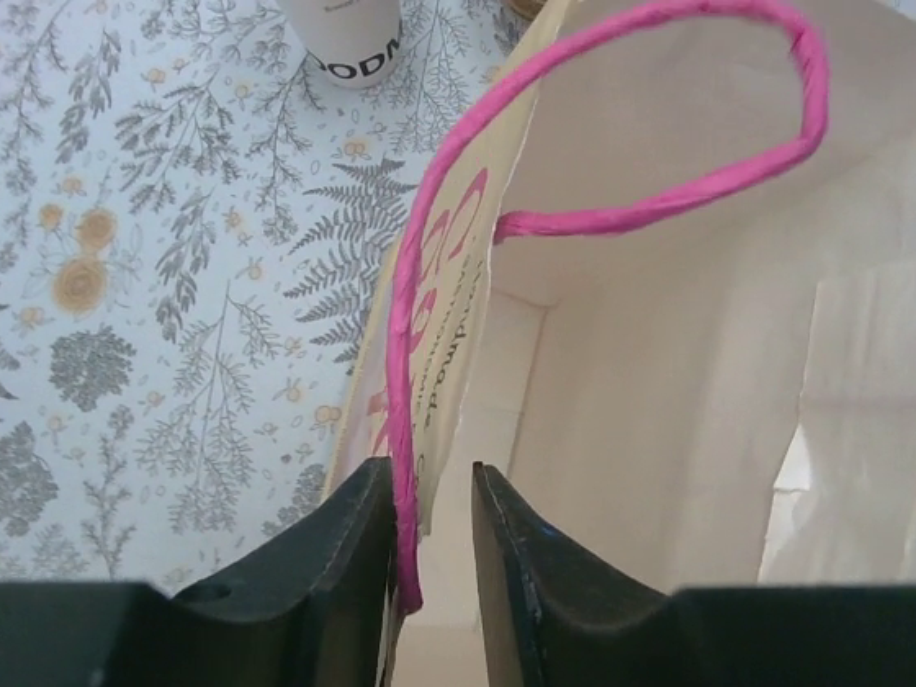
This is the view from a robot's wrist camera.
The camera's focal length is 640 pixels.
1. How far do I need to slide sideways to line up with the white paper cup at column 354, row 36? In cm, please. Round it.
left 5
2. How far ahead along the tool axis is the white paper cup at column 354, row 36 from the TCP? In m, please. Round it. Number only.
0.33
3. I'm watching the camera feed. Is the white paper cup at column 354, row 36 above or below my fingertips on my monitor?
above
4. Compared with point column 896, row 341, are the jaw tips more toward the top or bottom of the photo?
bottom
